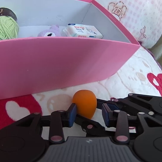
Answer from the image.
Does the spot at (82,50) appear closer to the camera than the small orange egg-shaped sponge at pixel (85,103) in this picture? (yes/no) yes
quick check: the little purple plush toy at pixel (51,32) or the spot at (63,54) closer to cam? the spot at (63,54)
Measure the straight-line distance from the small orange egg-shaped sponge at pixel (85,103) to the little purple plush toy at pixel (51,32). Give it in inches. roughly 6.3in
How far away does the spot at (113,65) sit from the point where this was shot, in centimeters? roughly 20.1cm
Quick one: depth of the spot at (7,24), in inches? roughly 5.7in
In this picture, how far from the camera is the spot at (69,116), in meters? roughly 0.107m
